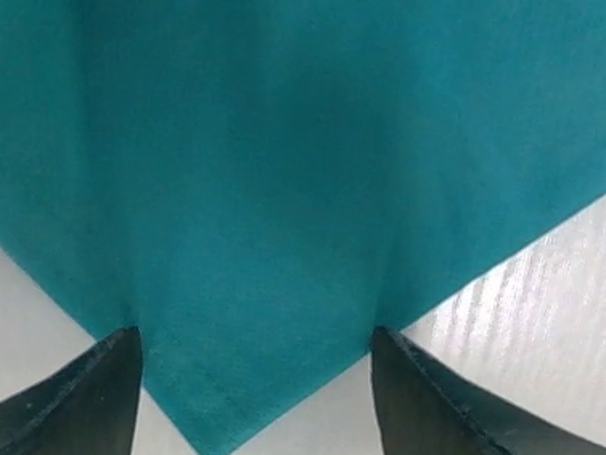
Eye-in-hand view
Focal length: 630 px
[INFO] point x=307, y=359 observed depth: 6 inches
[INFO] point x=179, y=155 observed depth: 5 inches
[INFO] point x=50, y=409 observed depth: 4 inches
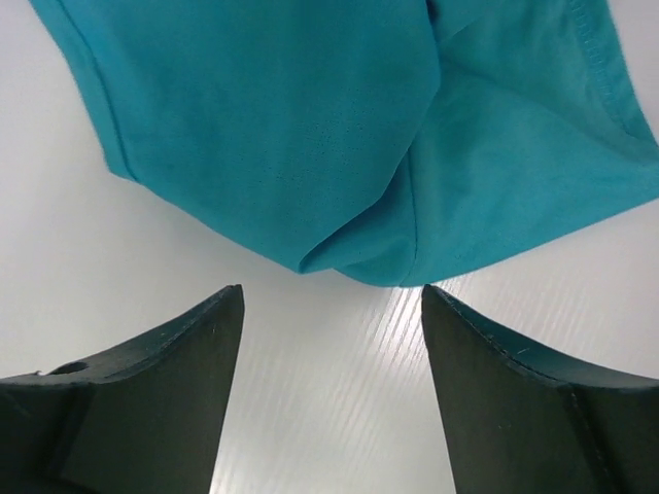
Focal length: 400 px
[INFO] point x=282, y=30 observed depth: 7 inches
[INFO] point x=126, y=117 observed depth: 8 inches
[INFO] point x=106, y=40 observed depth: 8 inches
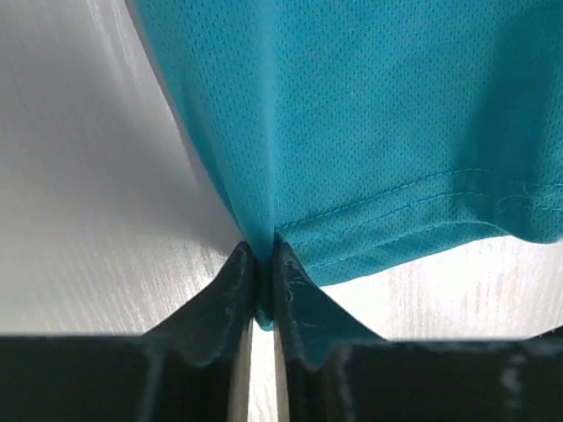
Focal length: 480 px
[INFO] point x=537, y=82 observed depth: 5 inches
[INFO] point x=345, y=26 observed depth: 5 inches
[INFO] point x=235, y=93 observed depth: 4 inches
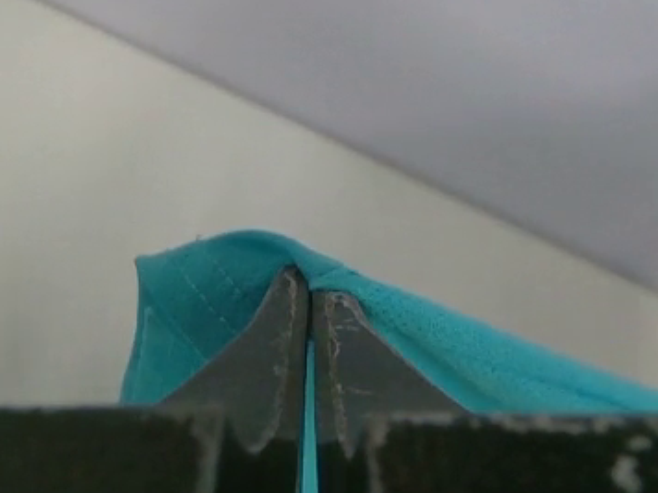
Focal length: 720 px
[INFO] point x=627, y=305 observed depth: 29 inches
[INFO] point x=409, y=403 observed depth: 3 inches
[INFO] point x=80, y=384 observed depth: 20 inches
